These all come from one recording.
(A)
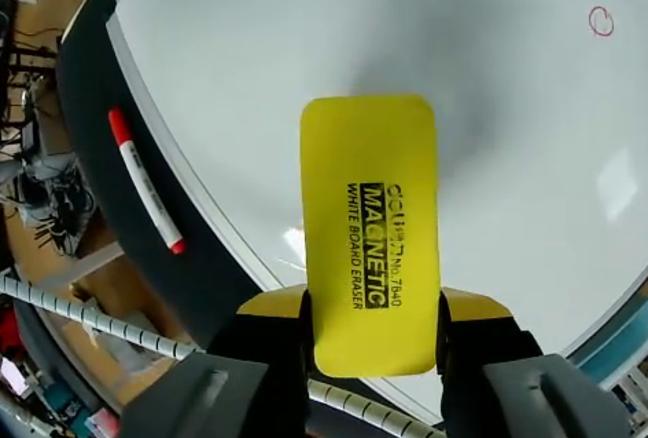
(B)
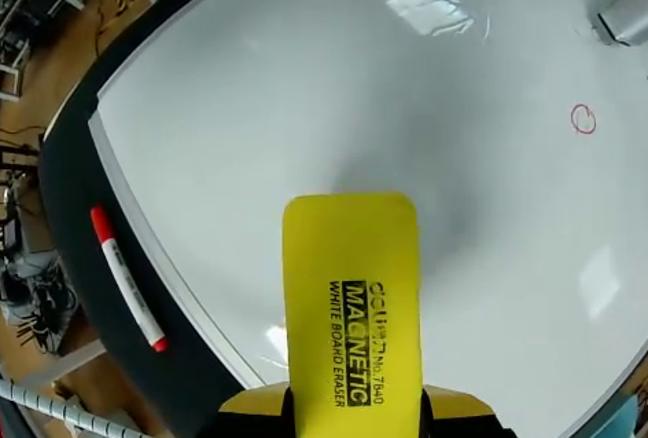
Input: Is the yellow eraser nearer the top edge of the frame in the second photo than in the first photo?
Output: No.
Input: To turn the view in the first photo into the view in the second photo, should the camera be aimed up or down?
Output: Up.
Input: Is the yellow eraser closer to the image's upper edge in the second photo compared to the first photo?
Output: No.
